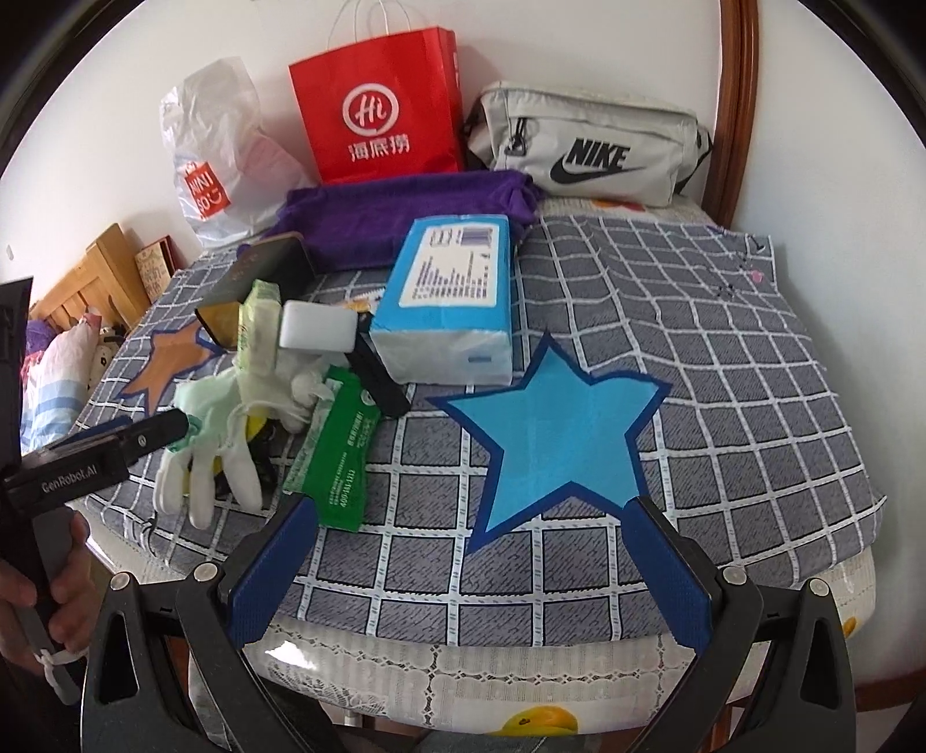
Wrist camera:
Q1. If the blue star at pixel (557, 435) were knocked directly away from the green packet at pixel (329, 466), would it slide toward the left or right edge of the picture? Format: JSON
A1. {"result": "right"}

Q2. Sweeping your eyes across the image from right to left, which do you reach first, the blue star at pixel (557, 435) or the green packet at pixel (329, 466)? Format: JSON
A2. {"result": "the blue star"}

